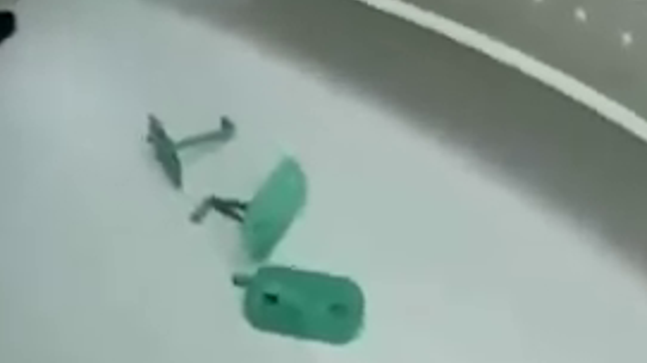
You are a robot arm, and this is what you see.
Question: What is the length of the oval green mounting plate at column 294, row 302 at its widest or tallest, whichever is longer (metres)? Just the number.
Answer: 0.045

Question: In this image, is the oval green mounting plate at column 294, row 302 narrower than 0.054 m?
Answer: Yes.

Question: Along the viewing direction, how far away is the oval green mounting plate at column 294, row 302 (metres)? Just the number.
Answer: 0.181

